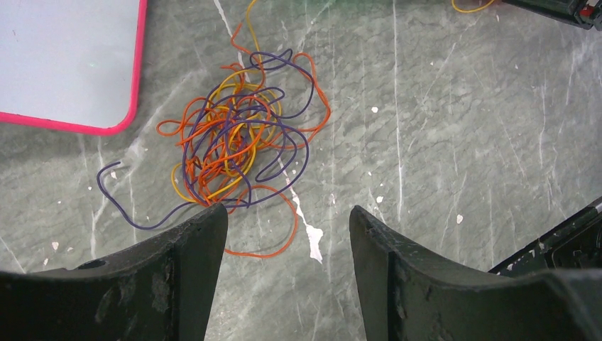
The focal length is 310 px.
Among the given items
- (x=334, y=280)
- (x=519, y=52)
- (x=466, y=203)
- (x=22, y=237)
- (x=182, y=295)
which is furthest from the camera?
(x=519, y=52)

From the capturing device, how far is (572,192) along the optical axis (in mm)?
408

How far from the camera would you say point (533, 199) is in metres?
0.386

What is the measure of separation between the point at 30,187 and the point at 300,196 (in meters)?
0.217

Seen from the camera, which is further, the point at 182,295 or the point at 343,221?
the point at 343,221

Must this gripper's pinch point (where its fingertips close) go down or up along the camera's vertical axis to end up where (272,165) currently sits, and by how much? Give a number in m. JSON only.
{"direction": "up", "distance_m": 0.024}

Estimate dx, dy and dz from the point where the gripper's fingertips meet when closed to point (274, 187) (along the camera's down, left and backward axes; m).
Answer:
(-0.003, 0.018, -0.139)

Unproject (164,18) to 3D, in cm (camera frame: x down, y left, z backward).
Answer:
(-13.7, 12.0, -26.9)

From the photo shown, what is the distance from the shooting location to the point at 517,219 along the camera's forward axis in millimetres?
376

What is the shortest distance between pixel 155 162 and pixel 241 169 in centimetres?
7.3

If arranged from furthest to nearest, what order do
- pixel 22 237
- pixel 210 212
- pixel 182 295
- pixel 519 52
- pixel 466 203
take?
pixel 519 52, pixel 466 203, pixel 22 237, pixel 210 212, pixel 182 295

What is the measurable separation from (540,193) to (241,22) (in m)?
0.415

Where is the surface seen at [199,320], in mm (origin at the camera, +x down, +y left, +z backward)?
(53, 36, -110)

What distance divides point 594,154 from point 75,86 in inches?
24.03

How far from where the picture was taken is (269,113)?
283 millimetres

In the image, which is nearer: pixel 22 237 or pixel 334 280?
pixel 22 237

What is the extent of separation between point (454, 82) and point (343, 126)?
15.9 centimetres

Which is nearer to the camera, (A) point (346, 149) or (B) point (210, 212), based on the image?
(B) point (210, 212)

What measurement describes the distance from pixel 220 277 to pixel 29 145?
18.2 cm

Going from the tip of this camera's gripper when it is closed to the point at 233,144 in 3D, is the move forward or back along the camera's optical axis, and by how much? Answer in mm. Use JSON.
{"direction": "forward", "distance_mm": 125}

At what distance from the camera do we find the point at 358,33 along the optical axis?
0.327 m

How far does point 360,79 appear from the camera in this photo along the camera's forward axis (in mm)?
323

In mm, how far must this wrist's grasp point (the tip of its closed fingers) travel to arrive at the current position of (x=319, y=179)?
155

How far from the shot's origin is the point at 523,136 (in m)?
0.388

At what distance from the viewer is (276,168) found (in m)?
0.290

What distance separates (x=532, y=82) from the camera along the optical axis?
1.312 ft

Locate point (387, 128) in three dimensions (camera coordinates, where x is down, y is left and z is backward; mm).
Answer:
(-47, -93, -329)
